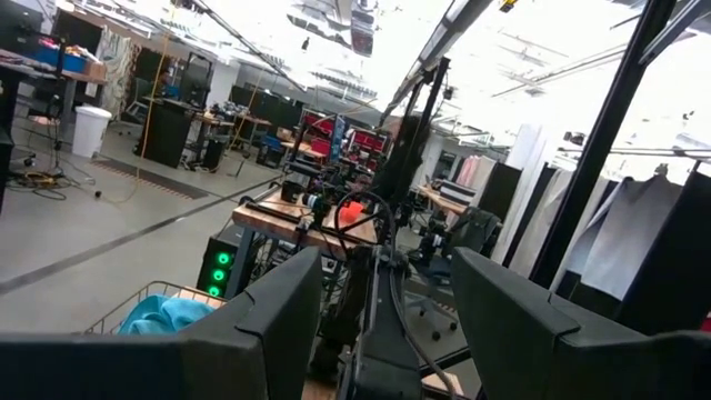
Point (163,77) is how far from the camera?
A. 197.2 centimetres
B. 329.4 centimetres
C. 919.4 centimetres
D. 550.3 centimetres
D
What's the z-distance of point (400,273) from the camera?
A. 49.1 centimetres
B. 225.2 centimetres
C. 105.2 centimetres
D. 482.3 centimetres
A
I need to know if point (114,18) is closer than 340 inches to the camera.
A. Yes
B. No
A
